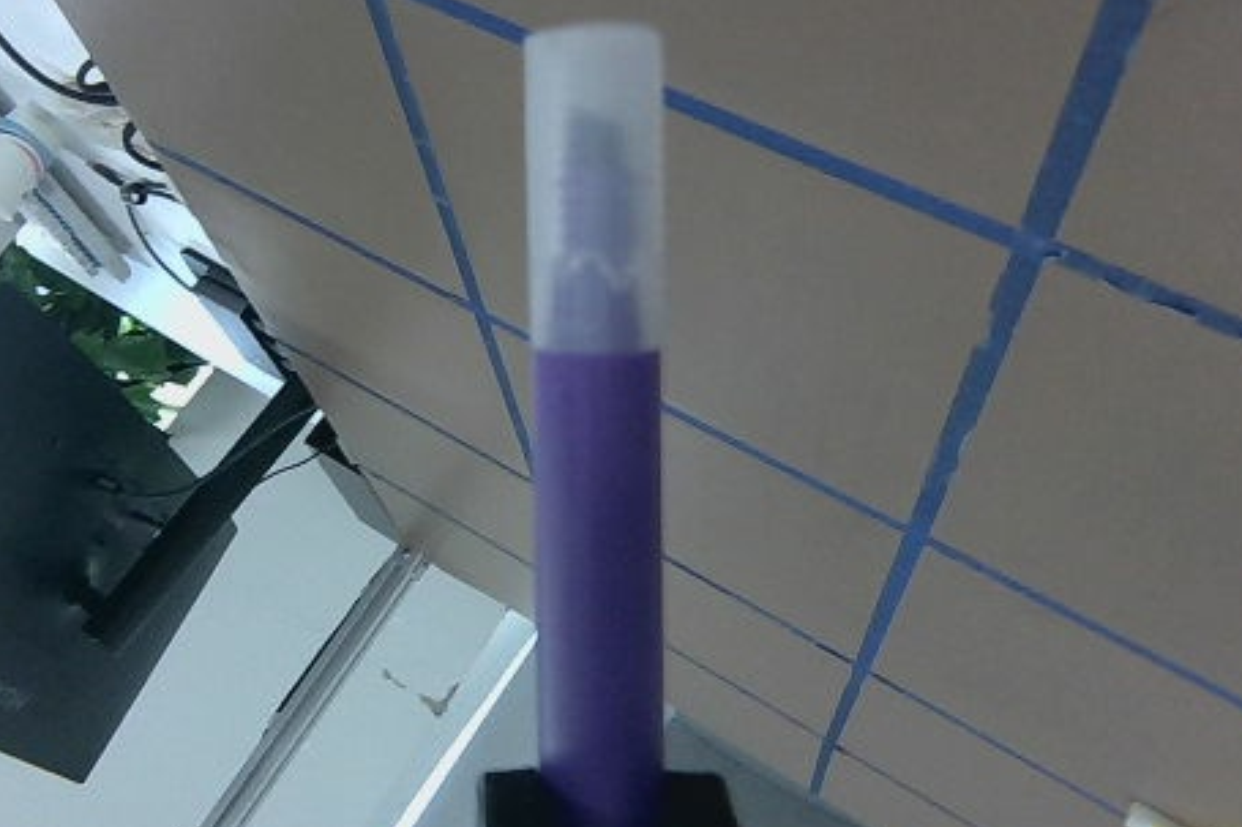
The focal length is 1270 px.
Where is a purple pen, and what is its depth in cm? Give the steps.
Location: (590, 72)
Edges: (537, 535), (660, 532)
Span in pixels = √((660 − 537)² + (535 − 532)²) = 123 px
Physical span ≈ 1.4 cm
Distance from the camera = focal length × physical span ÷ span in pixels = 1270 × 1.4 ÷ 123 = 14.5 cm
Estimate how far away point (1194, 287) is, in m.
0.335
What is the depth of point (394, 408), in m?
0.921
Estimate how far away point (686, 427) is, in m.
0.624
